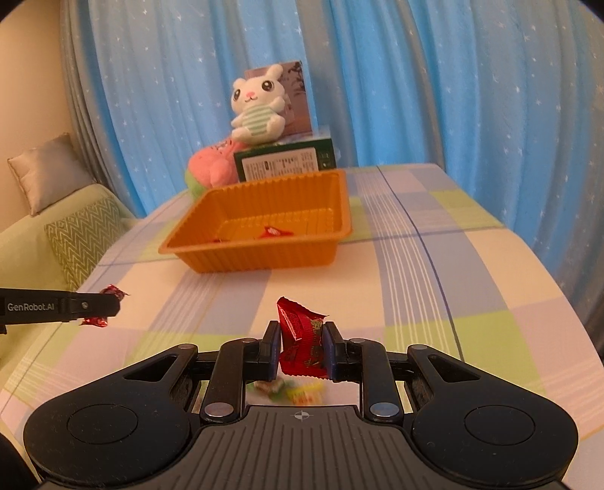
how far between the surface at column 176, row 136 and the surface at column 313, row 323
A rough figure will do. Tell me briefly.

About 119 centimetres, straight-line.

By how much does the camera's distance to the surface at column 205, row 150 exceed its distance to the surface at column 437, row 312? A rough figure will do. Tell me briefly.

By about 38 centimetres.

Quick one: the surface at column 339, row 158 or the surface at column 241, row 163, which is farther out from the camera? Tell me briefly.

The more distant is the surface at column 339, row 158.

Is the surface at column 313, row 323 farther from the camera than the surface at column 219, row 465? Reply YES or NO.

YES

Between the surface at column 205, row 150 and the surface at column 219, row 465, what's the distance? A rough figure will do. Tell me briefly.

I'd say 74 centimetres.

Camera distance of the surface at column 176, row 136? A rough figure will do. Tell me briefly.

I'd say 104 centimetres.

Please estimate how far the surface at column 241, row 163 lies from the surface at column 437, row 312. A rough figure will do. Tell me briefly.

Just about 47 centimetres.

